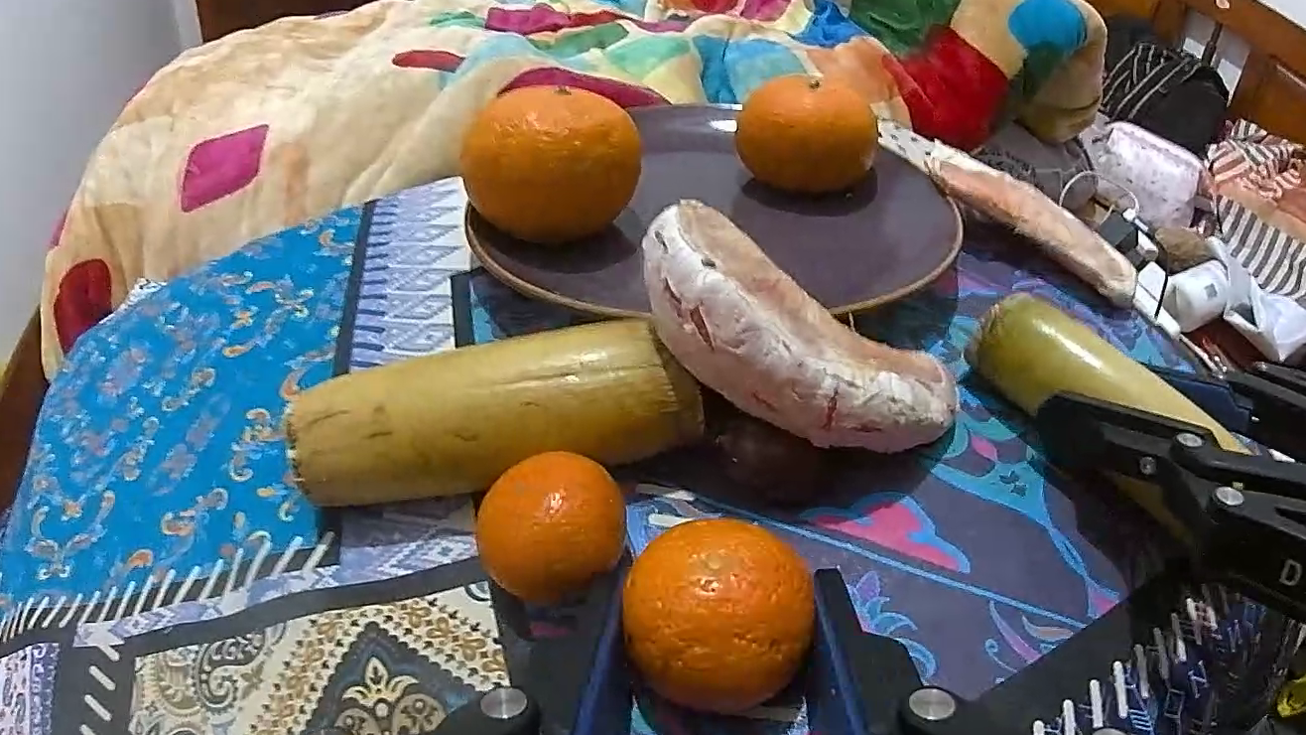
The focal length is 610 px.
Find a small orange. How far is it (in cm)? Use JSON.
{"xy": [716, 593], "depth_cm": 10.0}
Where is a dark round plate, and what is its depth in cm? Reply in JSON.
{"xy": [864, 248], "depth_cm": 22.3}
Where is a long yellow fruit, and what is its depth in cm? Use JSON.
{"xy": [440, 423], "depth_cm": 12.7}
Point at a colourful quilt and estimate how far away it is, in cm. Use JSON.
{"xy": [285, 122], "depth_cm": 38.0}
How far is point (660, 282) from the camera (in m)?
0.130
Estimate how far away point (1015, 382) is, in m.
0.170
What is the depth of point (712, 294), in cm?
12.5
